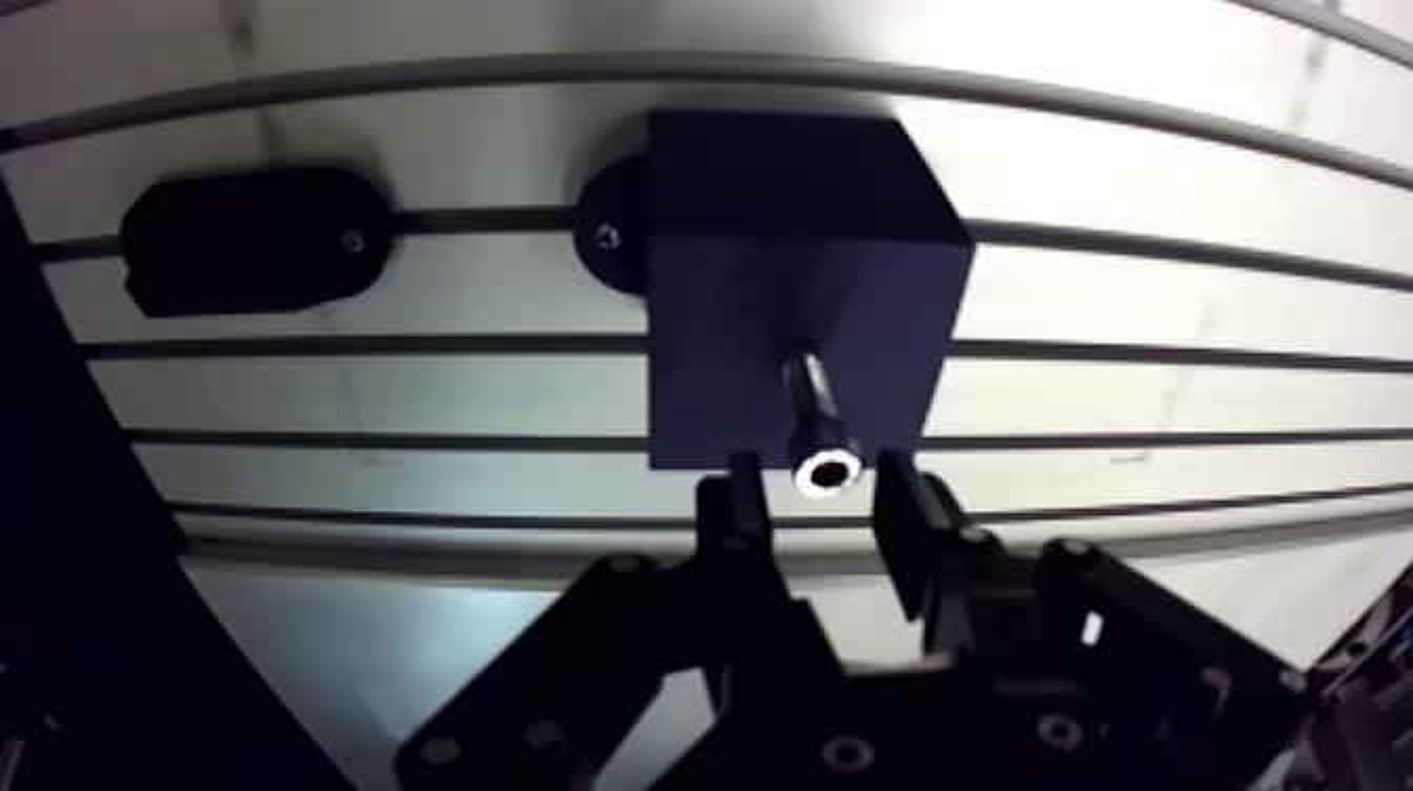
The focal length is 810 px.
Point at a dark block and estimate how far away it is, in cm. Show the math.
Position in the image: (789, 253)
Edge pixels: (645, 291), (965, 282)
Apparent size = √((965 − 645)² + (291 − 282)²) = 320 px
Physical size ≈ 7.4 cm
Distance = focal length × physical size / apparent size = 810 × 7.4 / 320 = 18.7 cm
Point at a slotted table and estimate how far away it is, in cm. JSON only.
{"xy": [1178, 337], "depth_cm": 27.9}
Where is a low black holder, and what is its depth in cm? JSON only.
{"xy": [249, 238], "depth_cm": 22.5}
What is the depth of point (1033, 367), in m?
0.29
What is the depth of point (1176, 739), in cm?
9.3
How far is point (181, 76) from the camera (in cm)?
20.0
